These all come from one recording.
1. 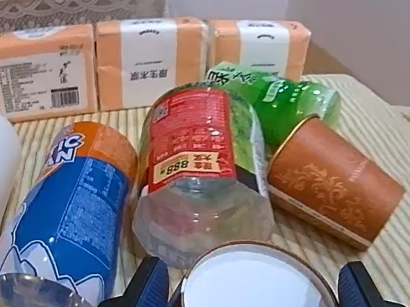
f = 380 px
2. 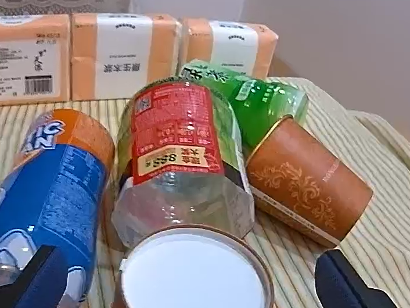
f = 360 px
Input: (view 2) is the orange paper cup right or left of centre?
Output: Right
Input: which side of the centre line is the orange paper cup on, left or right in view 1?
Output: Right
